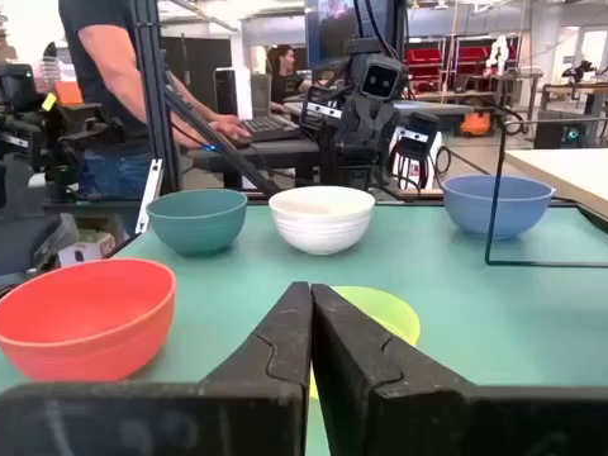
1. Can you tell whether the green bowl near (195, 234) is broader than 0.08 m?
yes
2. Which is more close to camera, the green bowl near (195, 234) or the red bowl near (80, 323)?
the red bowl
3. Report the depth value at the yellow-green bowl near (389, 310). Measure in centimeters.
Approximately 37.6 cm.
